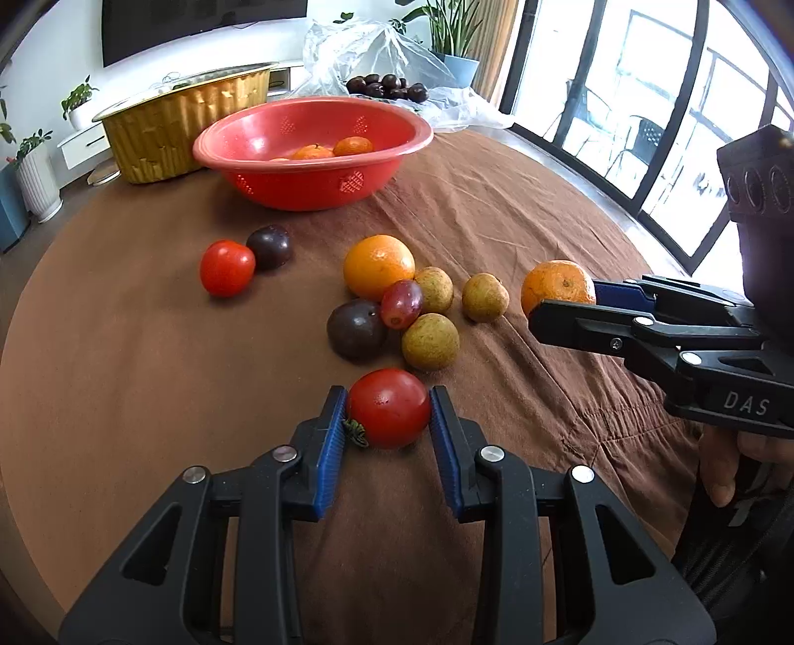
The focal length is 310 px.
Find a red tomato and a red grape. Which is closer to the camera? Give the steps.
Red tomato: at (390, 402), depth ≈ 10.4 cm
Red grape: at (401, 305), depth ≈ 13.3 cm
Depths: 10.4 < 13.3
Closer to the camera: red tomato
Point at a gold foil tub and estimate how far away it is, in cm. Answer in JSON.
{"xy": [158, 155], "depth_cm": 21.5}
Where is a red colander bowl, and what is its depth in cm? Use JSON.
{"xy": [241, 144], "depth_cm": 23.3}
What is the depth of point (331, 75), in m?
0.281
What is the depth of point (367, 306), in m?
0.141
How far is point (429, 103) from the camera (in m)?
0.351
